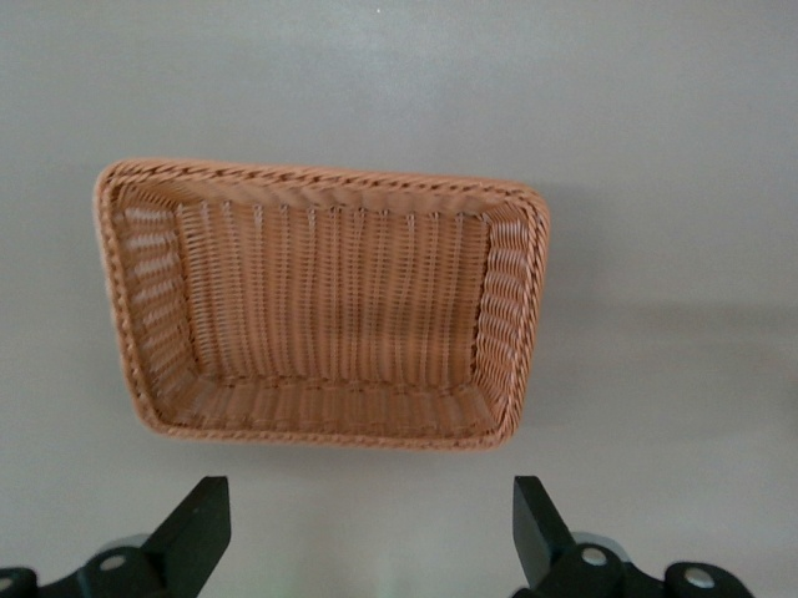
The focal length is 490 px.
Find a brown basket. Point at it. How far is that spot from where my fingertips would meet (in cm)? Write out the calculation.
Where the fingertips would meet: pixel (372, 486), depth ≈ 16.4 cm
Brown basket: pixel (319, 305), depth ≈ 45.1 cm
Forward = object depth - fingertip depth = 45.1 - 16.4 = 28.7 cm
Right of the fingertips ≈ -6.7 cm
Down from the fingertips ≈ -6.1 cm
Distance = √(forward² + right² + down²) = √(28.7² + (-6.7)² + (-6.1)²) = 30.1 cm
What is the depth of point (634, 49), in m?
0.38
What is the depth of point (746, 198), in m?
0.43
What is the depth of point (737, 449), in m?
0.53
